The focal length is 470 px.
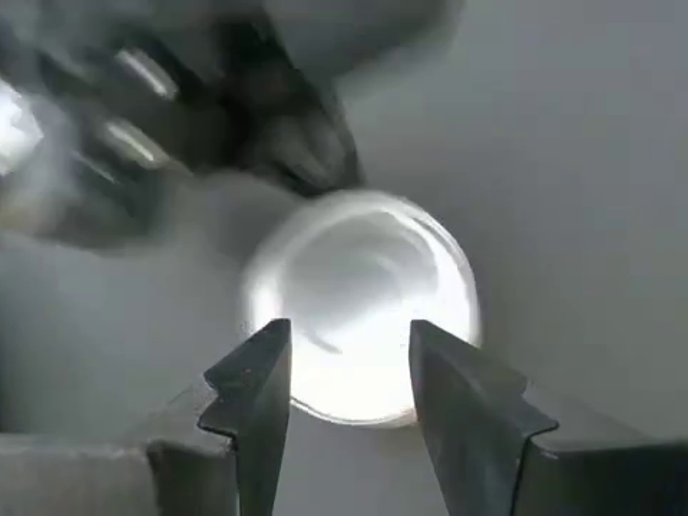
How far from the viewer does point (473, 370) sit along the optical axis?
3.13 inches

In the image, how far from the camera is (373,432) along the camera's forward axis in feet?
0.626

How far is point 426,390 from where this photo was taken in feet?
0.323

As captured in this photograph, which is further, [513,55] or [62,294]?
[62,294]

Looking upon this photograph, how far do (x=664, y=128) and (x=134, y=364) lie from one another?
277mm

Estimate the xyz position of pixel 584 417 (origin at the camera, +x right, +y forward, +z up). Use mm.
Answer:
(32, 65, -22)

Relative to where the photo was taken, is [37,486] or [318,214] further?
[318,214]

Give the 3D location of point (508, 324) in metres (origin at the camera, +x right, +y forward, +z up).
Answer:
(0.064, 0.188, -0.026)

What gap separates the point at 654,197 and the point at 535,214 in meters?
0.042

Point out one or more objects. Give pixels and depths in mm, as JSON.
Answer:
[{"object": "can", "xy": [367, 287], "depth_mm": 189}]

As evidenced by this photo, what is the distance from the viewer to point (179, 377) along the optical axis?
23.7 centimetres

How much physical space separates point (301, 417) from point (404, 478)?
5.1 centimetres

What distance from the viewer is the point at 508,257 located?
0.653 feet

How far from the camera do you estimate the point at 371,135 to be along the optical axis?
0.829 feet

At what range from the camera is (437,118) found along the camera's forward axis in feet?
0.790

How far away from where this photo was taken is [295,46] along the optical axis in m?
0.122

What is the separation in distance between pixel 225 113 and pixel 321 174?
5.2 cm

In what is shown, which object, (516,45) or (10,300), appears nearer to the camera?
(516,45)
